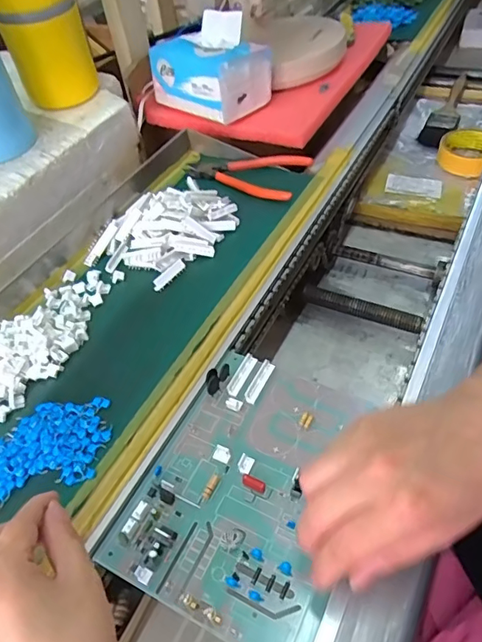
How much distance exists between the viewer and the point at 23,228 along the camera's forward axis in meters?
0.538

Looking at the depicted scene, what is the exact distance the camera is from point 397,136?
753mm

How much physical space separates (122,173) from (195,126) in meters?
0.114

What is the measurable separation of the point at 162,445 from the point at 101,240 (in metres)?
0.240

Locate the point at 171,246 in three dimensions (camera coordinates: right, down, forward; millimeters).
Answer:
(-68, -74, 485)

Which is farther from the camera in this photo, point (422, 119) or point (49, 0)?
point (422, 119)

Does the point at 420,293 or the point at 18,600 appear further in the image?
the point at 420,293

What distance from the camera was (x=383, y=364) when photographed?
1.729 ft

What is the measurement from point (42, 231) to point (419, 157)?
534 millimetres

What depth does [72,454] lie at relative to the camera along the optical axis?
0.356 m

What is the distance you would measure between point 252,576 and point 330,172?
43.3 centimetres

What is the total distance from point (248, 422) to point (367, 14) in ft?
2.603

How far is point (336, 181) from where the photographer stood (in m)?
0.571

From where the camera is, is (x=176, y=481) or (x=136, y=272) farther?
(x=136, y=272)

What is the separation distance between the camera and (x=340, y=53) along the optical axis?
26.41 inches

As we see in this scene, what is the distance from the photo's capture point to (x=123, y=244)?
51.4 cm

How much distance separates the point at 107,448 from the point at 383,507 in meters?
0.207

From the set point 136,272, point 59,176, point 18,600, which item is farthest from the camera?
point 59,176

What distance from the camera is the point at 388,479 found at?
242mm

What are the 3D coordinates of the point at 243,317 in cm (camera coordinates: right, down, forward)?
(0.3, -0.3, 44.9)

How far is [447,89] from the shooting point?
81.8cm

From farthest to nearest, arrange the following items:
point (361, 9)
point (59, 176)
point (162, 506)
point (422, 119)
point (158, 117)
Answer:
point (361, 9)
point (422, 119)
point (158, 117)
point (59, 176)
point (162, 506)

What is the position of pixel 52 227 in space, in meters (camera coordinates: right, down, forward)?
(-0.218, -0.109, 0.566)
